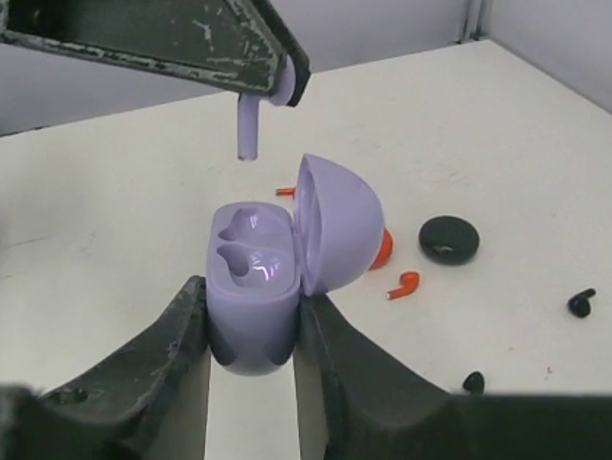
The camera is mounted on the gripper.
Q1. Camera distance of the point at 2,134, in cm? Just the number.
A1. 72.5

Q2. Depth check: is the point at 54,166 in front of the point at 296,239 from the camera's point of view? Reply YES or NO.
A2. NO

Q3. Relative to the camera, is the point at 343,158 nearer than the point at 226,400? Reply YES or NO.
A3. NO

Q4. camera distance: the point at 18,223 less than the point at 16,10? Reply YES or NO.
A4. NO

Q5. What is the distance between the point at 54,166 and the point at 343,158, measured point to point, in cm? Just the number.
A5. 31.0

